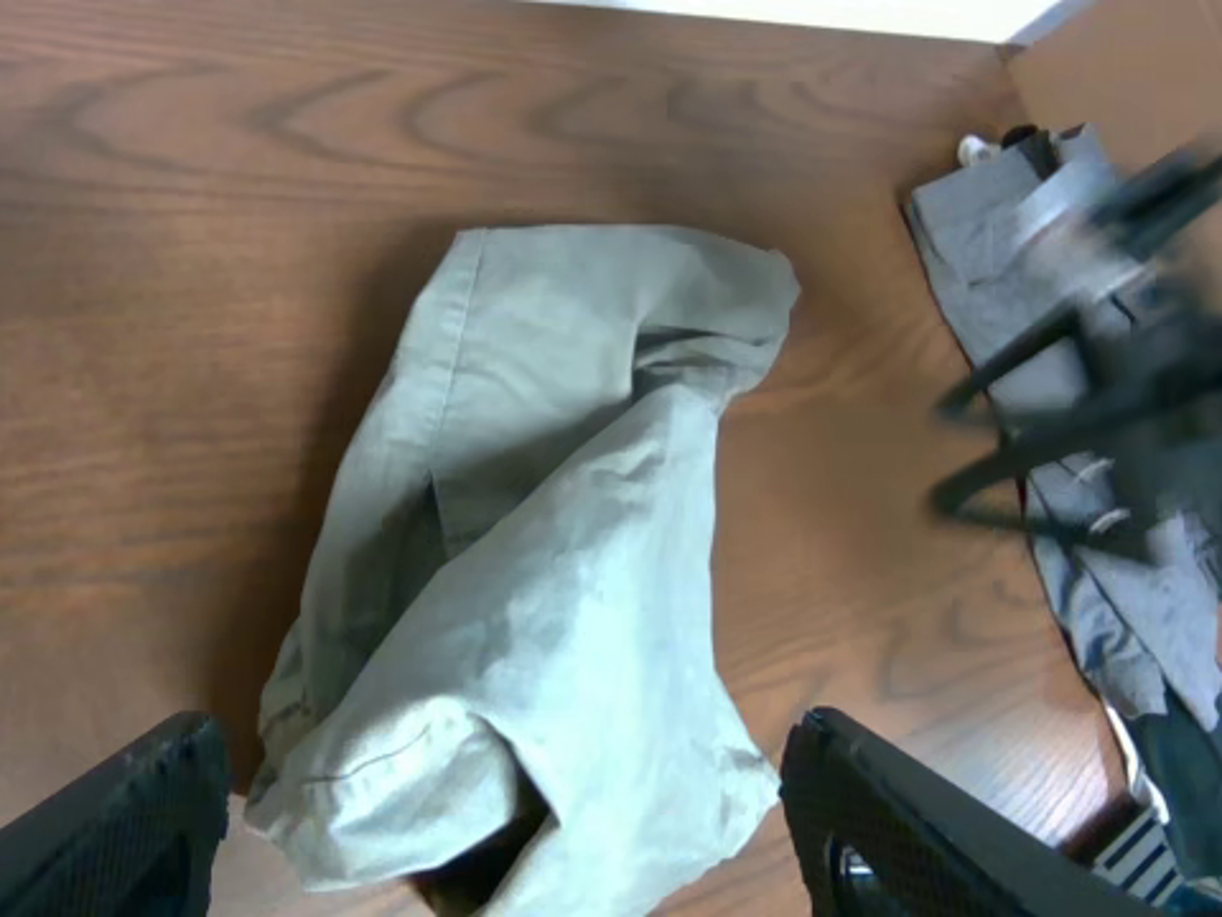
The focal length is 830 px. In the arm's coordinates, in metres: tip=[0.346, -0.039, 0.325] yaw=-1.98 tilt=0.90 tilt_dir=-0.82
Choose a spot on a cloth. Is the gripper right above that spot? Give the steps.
Cloth: pixel (495, 701)
Going straight down, the gripper lands at: (177, 752)
Error right in the picture ~ 0.092 m
Error up in the picture ~ 0.019 m
Picture right, in the arm's axes = (cos(yaw), sin(yaw)) = (cos(-1.98), sin(-1.98)) = (-0.398, -0.917)
Picture up, in the arm's axes = (-sin(yaw), cos(yaw)) = (0.917, -0.398)
Move = error right * picture right + error up * picture up = 0.092 * (-0.398, -0.917) + 0.019 * (0.917, -0.398) = (-0.019, -0.092) m
Goal = tip + move = (0.346, -0.039) + (-0.019, -0.092) = (0.327, -0.131) m
Length of the move = sqrt((-0.019)**2 + (-0.092)**2) = 0.094 m
Lined up (within 0.02 m)? 0.094 >= 0.02, so no
